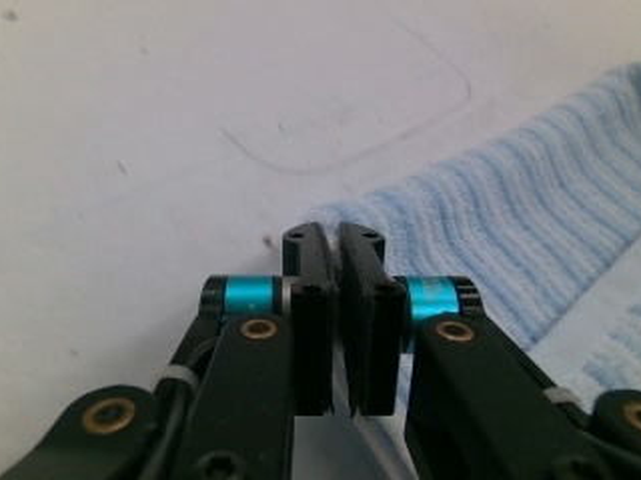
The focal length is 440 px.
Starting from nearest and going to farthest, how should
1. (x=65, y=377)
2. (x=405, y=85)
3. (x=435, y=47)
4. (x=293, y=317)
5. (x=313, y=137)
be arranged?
1. (x=293, y=317)
2. (x=65, y=377)
3. (x=313, y=137)
4. (x=405, y=85)
5. (x=435, y=47)

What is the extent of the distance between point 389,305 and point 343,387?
0.100 ft

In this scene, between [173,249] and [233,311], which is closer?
[233,311]

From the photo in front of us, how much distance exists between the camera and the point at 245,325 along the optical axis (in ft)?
0.234

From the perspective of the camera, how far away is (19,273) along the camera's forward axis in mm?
115

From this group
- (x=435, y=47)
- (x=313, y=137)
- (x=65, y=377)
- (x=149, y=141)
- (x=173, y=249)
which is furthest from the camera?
(x=435, y=47)

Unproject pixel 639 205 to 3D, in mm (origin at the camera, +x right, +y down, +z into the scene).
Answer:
(148, -16, 213)

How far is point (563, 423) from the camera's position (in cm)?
5.3

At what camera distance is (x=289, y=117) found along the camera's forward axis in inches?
7.25

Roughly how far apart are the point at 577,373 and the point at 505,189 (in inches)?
3.17

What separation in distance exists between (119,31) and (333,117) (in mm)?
105

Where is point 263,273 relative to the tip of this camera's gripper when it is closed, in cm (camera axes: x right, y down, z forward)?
(-1.9, 0.3, 2.3)

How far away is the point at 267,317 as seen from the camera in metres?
0.074

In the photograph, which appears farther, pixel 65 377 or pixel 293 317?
pixel 65 377

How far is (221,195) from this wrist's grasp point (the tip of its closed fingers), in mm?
56

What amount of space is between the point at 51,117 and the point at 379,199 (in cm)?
12.3

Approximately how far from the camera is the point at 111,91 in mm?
166

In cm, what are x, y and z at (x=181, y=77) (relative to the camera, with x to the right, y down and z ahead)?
(-6.0, -7.0, 18.2)

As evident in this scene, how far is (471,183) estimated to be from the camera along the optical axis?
0.177 meters

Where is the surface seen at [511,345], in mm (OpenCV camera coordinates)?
(31, 17, 74)

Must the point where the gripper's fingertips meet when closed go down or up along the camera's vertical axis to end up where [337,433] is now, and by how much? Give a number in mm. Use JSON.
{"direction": "down", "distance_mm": 37}

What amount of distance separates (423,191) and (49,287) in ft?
0.423

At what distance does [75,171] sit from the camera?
140 mm

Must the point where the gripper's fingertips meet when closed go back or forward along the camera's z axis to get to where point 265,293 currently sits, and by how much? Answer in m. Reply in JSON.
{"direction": "back", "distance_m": 0.030}

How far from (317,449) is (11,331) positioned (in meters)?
0.085

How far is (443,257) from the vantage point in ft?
0.519
